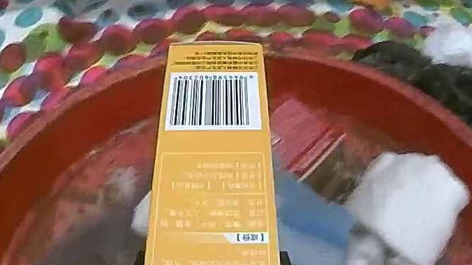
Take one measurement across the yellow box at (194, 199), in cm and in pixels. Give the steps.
Physical size ≈ 2.9 cm
Endpoints: (150, 199), (274, 199)
Apparent size = 274 − 150 = 124 px
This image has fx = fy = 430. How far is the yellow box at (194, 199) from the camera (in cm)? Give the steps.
Depth = focal length × physical size / apparent size = 430 × 2.9 / 124 = 10.1 cm
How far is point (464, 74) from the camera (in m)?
0.25
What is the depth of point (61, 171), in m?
0.26
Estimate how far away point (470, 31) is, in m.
0.27
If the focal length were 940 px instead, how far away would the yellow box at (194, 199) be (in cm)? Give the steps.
Depth = focal length × physical size / apparent size = 940 × 2.9 / 124 = 22.0 cm
